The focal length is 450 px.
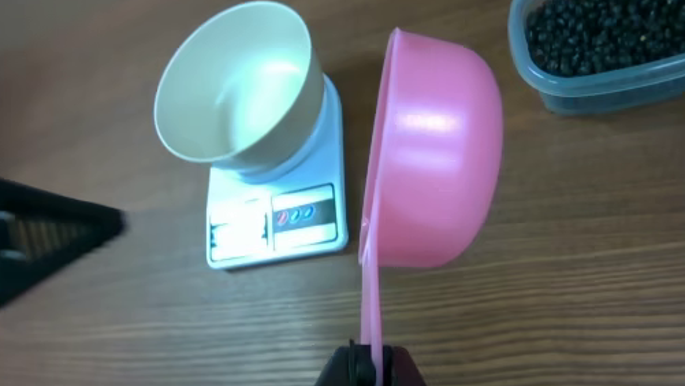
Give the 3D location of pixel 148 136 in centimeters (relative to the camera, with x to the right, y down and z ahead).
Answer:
(-25.0, -7.3, 59.1)

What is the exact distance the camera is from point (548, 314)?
32.3 cm

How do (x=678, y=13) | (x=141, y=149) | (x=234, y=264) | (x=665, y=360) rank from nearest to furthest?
(x=665, y=360), (x=678, y=13), (x=234, y=264), (x=141, y=149)

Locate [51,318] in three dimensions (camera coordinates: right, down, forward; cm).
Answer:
(-34.5, 14.9, 54.2)

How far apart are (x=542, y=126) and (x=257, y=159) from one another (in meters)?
0.25

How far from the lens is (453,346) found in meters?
0.34

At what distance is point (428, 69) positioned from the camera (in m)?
0.11

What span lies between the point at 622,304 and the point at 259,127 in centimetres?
36.0

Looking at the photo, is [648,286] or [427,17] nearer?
[648,286]

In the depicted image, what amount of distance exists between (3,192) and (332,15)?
1.319 ft

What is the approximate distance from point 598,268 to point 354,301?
7.85 inches

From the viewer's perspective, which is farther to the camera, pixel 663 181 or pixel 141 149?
pixel 141 149

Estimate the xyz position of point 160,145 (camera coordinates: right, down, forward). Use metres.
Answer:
(-0.227, -0.059, 0.573)

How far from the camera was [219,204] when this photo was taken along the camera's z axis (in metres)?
0.47

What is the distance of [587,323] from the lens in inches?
12.21

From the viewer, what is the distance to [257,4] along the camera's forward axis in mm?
427

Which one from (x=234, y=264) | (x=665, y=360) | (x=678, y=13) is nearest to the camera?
(x=665, y=360)

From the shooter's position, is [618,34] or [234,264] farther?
[234,264]

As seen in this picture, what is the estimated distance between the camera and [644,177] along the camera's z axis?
32.9 centimetres

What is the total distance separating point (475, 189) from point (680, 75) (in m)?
0.28

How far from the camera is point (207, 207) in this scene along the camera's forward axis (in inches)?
18.65

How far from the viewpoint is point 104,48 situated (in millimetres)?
710

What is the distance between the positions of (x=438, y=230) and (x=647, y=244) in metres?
0.29
